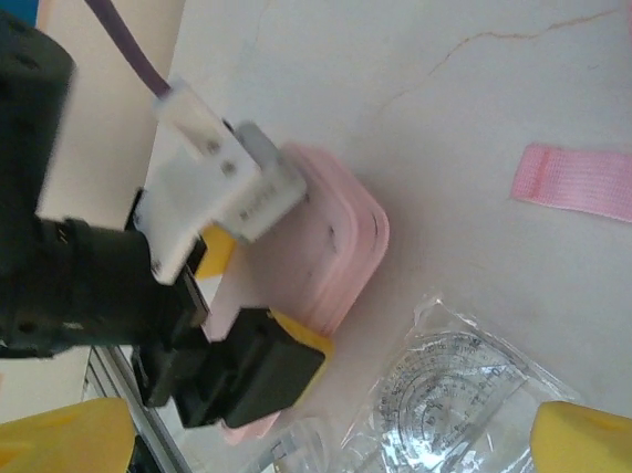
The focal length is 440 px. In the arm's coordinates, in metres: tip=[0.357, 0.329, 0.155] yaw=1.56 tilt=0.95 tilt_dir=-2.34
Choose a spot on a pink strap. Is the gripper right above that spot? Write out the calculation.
Pink strap: at (629, 188)
Where the gripper would land: (556, 369)
Offset right in the picture ≈ 0.033 m
Offset up in the picture ≈ 0.074 m
Picture right, in the arm's axes = (cos(yaw), sin(yaw)) = (cos(1.56), sin(1.56)) = (0.011, 1.000)
Picture up, in the arm's axes = (-sin(yaw), cos(yaw)) = (-1.000, 0.011)
Move = offset right * picture right + offset up * picture up = 0.033 * (0.011, 1.000) + 0.074 * (-1.000, 0.011) = (-0.074, 0.034) m
Goal = tip + move = (0.357, 0.329) + (-0.074, 0.034) = (0.283, 0.363) m
Distance to move = sqrt((-0.074)^2 + 0.034^2) = 0.081 m
Lined up (within 0.02 m)? 0.081 >= 0.02, so no
